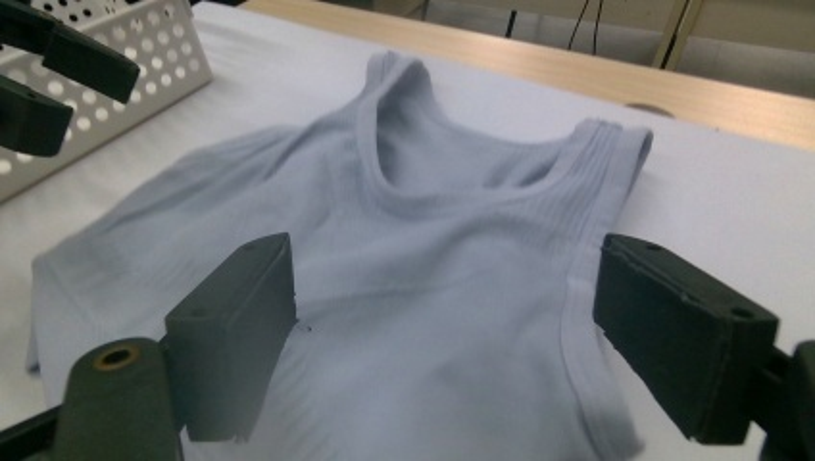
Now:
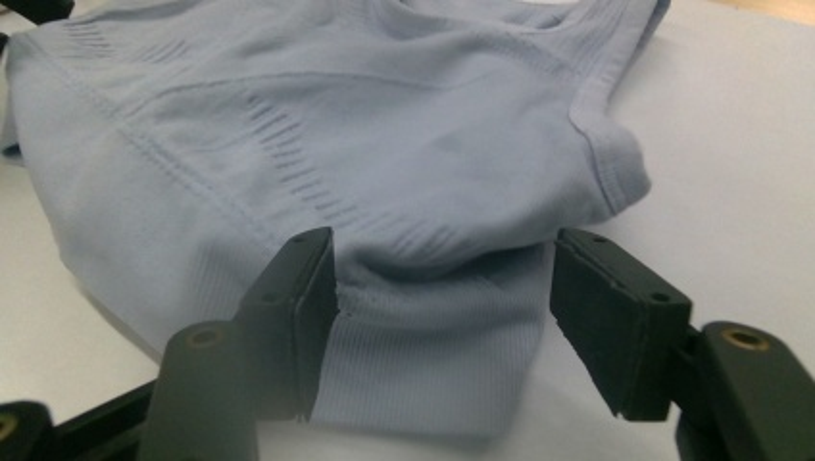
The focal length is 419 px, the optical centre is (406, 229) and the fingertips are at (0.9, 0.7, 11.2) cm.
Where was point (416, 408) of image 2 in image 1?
out of view
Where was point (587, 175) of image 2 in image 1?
[583, 444]
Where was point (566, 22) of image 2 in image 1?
[552, 174]
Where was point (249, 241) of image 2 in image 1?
out of view
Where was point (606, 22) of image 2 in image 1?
[591, 178]
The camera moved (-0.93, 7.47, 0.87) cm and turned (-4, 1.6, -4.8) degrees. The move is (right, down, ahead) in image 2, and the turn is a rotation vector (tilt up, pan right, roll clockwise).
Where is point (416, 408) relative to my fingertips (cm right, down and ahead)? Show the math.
In image 1: out of view, so can't triangulate
Depth by eye ~ 10.7 cm
Right of the camera = (x - centre x) * depth / focal length = (416 - 406) * 10.7 / 419 = 0.3 cm
Down from the camera = (y - centre y) * depth / focal length = (408 - 229) * 10.7 / 419 = 4.6 cm
Offset = (right, down, depth) - fingertips = (0.3, 4.6, 10.7) - (0.9, 0.7, 11.2) = (-0.6, 3.9, -0.5) cm
Between the fingers? no
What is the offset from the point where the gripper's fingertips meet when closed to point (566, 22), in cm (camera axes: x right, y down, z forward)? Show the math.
In image 1: (552, 174)
Lens distortion: small
Corrected for the turn = (552, 174) rotated by (4, -1.6, 4.8) degrees = (546, 157)
Shift in y = 157 - 22 = 135 px
Pixels from centre = 157 - 229 = -72 px
Depth = (focal length * move down - pixels from centre * move ahead) / shift = (419 * 7.47 - (-72) * 0.87) / 135 = (3129.93 - (-62.64)) / 135 = 3192.57 / 135 = 23.6 cm
Right of the camera ~ 9.1 cm
Down from the camera ~ -11.8 cm
Offset = (right, down, depth) - fingertips = (9.1, -11.8, 23.6) - (0.9, 0.7, 11.2) = (8.2, -12.5, 12.4) cm
Between the fingers? no
